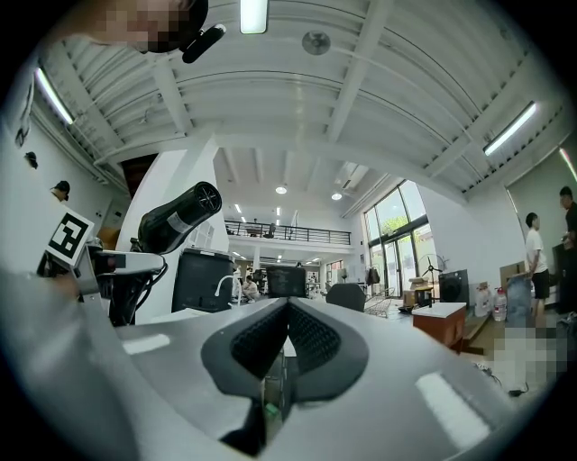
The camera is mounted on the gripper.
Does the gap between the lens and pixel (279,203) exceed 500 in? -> Nope
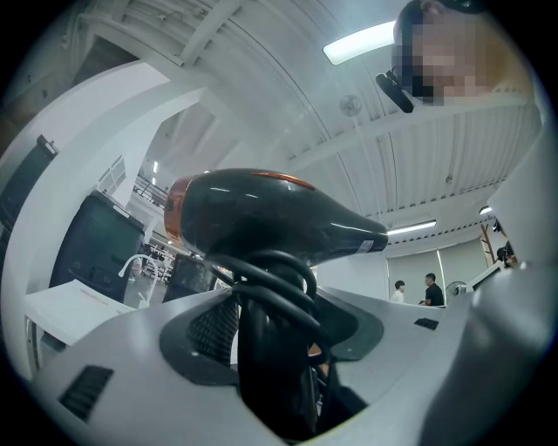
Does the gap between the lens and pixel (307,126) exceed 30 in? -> Yep
